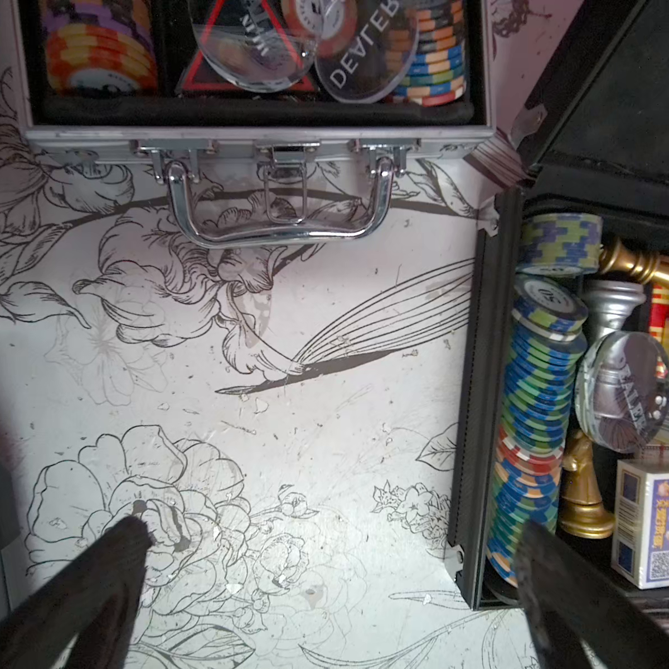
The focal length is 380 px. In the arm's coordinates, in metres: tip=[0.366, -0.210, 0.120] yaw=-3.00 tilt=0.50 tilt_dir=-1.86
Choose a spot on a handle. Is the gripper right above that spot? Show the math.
Handle: pixel (314, 231)
Going straight down, the gripper lands at: (287, 424)
Offset right in the picture ≈ 0.012 m
Offset up in the picture ≈ 0.094 m
Picture right, in the arm's axes = (cos(yaw), sin(yaw)) = (cos(-3.00), sin(-3.00)) = (-0.990, -0.141)
Picture up, in the arm's axes = (-sin(yaw), cos(yaw)) = (0.141, -0.990)
Move = offset right × picture right + offset up × picture up = 0.012 × (-0.990, -0.141) + 0.094 × (0.141, -0.990) = (0.001, -0.095) m
Goal = tip + move = (0.366, -0.210) + (0.001, -0.095) = (0.367, -0.305) m
Distance to move = √(0.001² + (-0.095)²) = 0.095 m
Lined up (within 0.02 m)? 0.095 ≥ 0.02, so no
